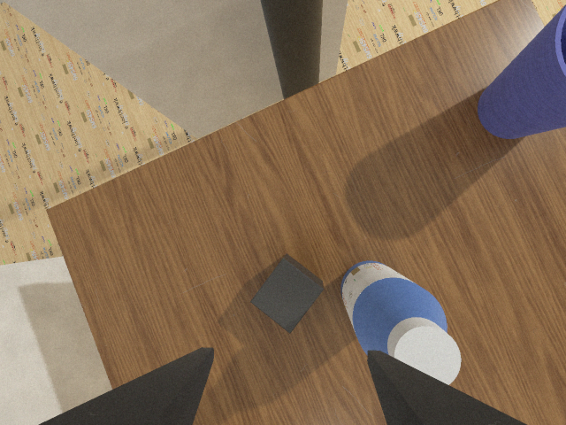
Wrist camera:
Operator: Which is nearer to the camera, would you say: the block near (288, 293) or the bottle near (400, 320)?
A: the block
B: the bottle
Robot: B
Operator: Seen from the camera, which is farther off, point (239, 196) or the cup near (530, 88)?
A: point (239, 196)
B: the cup near (530, 88)
Robot: A
Operator: Along the viewing direction, how far away is point (209, 13)?
A: 112 centimetres
B: 56 centimetres
Robot: B
Operator: Distance of point (102, 320) from camera < 19 centimetres?
A: No
B: Yes
Robot: A
